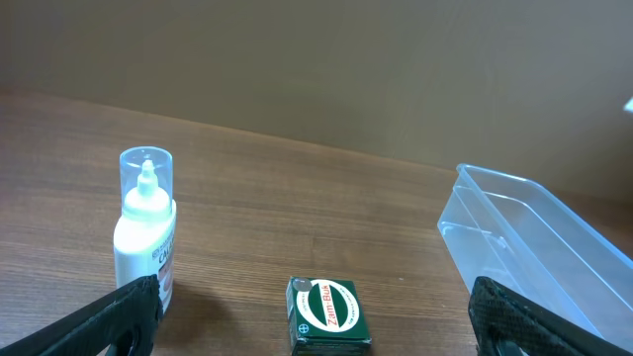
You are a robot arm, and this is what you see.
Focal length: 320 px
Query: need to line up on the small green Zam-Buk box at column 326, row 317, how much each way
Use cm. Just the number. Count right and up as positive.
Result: 0.8, -14.3
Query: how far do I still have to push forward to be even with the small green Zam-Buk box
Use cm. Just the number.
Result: 11.2
